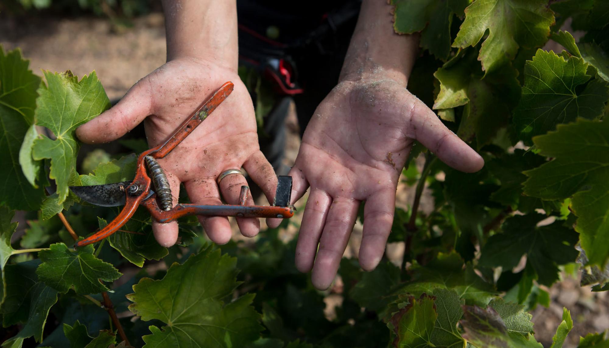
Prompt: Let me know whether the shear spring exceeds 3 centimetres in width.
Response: nope

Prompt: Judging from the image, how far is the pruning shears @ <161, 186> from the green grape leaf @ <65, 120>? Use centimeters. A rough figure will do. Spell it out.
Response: ten centimetres

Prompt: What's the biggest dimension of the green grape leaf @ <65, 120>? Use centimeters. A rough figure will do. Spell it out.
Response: eleven centimetres

